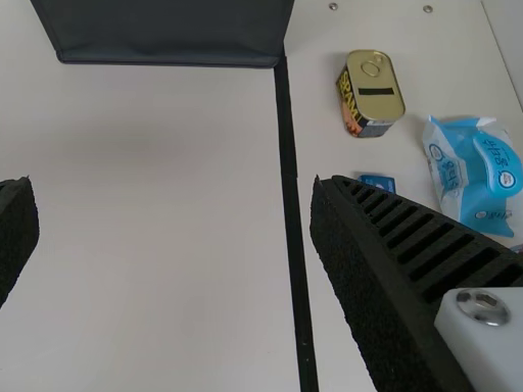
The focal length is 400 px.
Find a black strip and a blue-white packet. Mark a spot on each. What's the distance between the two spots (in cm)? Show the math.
Black strip: pixel (307, 372), depth ≈ 38.6 cm
Blue-white packet: pixel (475, 167), depth ≈ 42.1 cm
Offset across the image ≈ 27.2 cm
Depth offset = 42.1 − 38.6 = 3.5 cm
Total distance = √(offset across the image² + depth offset²) = √(27.2² + 3.5²) = 27.4 cm
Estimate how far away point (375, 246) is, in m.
0.082
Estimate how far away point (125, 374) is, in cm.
38.2
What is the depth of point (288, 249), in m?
0.435
